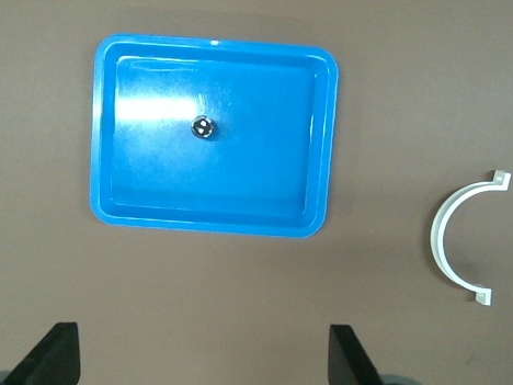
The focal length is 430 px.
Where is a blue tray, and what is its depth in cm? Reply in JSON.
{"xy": [213, 131], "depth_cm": 56.9}
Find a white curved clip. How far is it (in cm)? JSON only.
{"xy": [501, 180], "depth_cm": 60.5}
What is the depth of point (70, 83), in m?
0.608
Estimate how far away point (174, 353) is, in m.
0.651
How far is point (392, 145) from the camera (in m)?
0.619
